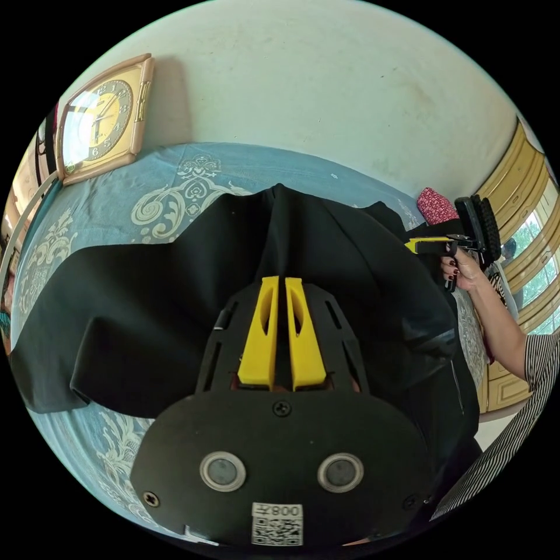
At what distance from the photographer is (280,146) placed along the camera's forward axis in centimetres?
44.3

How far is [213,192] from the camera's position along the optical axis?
0.882ft

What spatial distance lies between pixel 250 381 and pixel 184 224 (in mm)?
257

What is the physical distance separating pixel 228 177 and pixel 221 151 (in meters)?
0.15

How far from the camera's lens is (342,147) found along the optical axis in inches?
18.42

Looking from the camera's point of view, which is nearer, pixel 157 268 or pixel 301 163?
pixel 157 268

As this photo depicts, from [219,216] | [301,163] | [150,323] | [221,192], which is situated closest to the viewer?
[150,323]

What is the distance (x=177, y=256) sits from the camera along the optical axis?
184 millimetres

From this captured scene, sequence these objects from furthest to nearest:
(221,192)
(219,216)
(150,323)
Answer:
(221,192)
(219,216)
(150,323)

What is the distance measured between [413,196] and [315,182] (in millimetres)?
799

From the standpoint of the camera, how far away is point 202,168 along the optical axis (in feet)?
0.97

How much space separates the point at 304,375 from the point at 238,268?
0.14 m

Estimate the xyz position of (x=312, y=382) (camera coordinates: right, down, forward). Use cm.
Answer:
(1.3, 4.0, 6.1)

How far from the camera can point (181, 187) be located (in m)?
0.26

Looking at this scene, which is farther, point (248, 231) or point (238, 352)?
point (248, 231)

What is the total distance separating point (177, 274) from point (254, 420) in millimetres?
189

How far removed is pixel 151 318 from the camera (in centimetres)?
12.9

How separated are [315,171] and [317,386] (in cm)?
53.4

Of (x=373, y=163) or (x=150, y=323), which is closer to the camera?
(x=150, y=323)

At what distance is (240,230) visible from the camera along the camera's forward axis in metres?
0.19

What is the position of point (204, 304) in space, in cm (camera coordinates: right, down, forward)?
(-8.7, 2.1, 16.9)

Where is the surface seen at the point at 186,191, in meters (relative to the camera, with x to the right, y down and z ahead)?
(-0.185, -0.181, 0.254)

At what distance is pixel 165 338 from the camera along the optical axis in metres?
0.13
